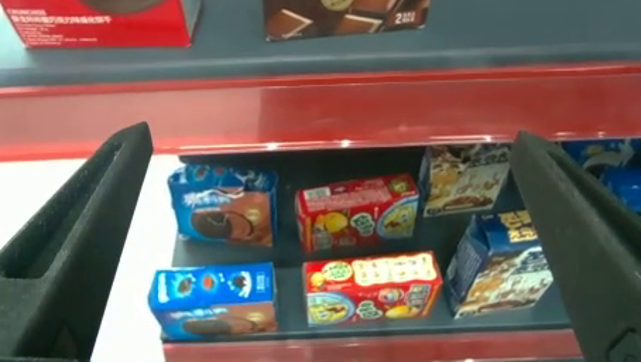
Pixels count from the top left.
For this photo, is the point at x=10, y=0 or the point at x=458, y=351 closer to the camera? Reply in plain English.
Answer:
The point at x=10, y=0 is the nearer one.
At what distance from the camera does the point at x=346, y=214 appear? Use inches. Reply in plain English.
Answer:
The point at x=346, y=214 sits about 21.2 inches away.
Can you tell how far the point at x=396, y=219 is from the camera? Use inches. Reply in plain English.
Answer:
Looks like 22.1 inches.
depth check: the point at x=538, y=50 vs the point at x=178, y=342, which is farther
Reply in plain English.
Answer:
Farther: the point at x=178, y=342
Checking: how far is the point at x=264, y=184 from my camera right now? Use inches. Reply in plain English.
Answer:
The depth is 20.7 inches.
